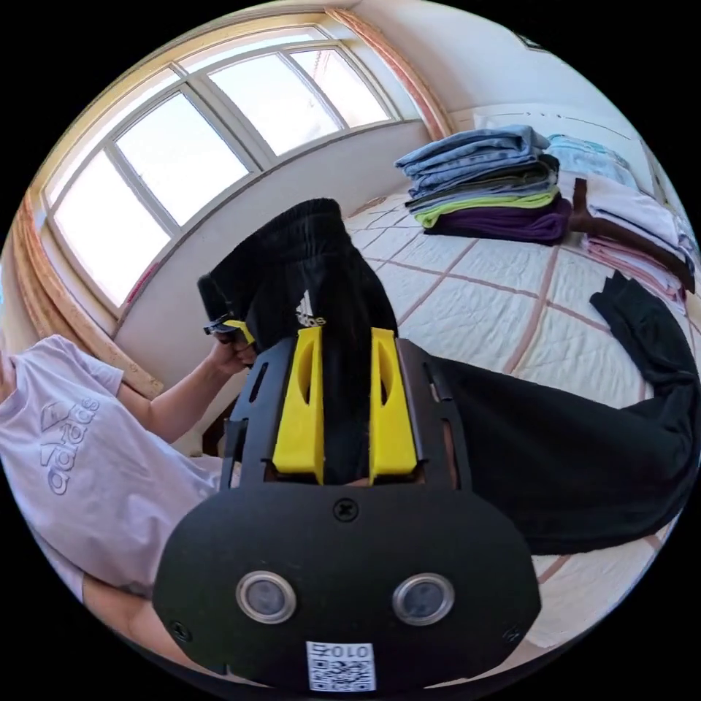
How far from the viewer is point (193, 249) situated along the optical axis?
818 mm

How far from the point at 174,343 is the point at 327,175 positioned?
4.503ft

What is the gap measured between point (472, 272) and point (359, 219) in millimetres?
810

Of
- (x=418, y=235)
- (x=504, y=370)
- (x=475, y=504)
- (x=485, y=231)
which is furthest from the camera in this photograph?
(x=418, y=235)

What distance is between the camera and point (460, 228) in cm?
39.2

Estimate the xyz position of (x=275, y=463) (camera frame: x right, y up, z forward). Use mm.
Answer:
(-24, -34, 60)

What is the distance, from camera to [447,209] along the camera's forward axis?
0.376 metres

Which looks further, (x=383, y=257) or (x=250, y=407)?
(x=383, y=257)

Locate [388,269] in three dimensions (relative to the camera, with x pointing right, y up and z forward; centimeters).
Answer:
(9.4, 21.1, 44.7)

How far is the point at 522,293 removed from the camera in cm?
22.9

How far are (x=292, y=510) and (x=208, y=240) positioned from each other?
1.278 meters

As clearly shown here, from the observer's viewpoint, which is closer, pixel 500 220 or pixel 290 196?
pixel 500 220

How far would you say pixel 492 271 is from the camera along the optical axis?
0.284 meters

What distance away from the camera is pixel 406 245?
48.2 cm

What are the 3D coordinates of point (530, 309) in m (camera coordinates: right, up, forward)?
(0.249, 0.067, 0.209)

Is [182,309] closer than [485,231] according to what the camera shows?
No

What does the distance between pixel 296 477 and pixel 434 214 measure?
57.6 cm

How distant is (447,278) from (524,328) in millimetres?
171

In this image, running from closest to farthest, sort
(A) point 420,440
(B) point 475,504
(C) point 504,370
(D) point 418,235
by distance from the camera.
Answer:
(B) point 475,504 → (A) point 420,440 → (C) point 504,370 → (D) point 418,235

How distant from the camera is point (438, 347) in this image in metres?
0.259

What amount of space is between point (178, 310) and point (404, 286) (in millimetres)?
1229

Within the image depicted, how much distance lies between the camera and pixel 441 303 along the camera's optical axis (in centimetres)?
30.1

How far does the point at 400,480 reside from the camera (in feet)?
0.200
